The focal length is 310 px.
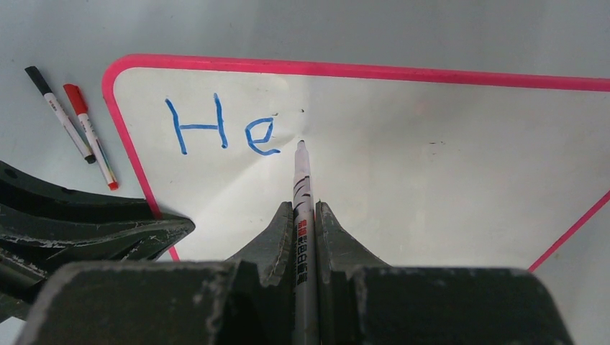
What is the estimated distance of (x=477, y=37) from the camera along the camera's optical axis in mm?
415

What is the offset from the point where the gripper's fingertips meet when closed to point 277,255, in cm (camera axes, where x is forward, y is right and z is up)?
(-6.7, -0.8, -0.5)

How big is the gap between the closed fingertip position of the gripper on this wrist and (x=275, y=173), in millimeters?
73

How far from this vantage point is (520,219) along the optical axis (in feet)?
0.825

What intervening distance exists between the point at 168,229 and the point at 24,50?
1.166 feet

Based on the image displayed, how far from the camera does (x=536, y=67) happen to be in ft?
1.361

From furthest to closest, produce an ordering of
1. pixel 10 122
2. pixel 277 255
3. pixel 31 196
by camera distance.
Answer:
pixel 10 122
pixel 31 196
pixel 277 255

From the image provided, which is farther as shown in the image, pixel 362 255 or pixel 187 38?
pixel 187 38

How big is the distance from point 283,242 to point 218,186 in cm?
14.4

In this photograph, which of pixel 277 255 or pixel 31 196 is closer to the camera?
pixel 277 255

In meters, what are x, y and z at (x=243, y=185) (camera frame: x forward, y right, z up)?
(0.224, -0.046, -0.009)

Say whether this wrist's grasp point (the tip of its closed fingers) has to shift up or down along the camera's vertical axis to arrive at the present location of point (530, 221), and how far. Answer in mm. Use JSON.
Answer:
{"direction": "down", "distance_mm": 22}

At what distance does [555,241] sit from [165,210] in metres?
0.336

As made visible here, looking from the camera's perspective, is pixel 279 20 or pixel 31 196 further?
pixel 279 20

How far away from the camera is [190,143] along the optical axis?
0.198 m

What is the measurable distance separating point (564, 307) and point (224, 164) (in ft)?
1.470

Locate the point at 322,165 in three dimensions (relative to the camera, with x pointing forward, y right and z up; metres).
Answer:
(0.213, 0.010, 0.006)

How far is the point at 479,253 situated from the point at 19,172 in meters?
0.358

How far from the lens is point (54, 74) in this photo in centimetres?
38.5

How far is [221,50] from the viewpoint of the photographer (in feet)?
1.300

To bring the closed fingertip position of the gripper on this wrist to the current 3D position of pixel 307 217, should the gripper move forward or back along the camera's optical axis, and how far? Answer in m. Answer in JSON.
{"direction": "back", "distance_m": 0.032}

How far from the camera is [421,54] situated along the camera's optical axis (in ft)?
1.340

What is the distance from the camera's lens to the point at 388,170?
8.51 inches

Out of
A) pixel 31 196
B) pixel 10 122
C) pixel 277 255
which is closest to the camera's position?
pixel 277 255

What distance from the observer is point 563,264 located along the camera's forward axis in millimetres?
390

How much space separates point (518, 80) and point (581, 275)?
36.4 centimetres

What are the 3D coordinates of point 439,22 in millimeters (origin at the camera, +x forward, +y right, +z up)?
(415, 178, 205)
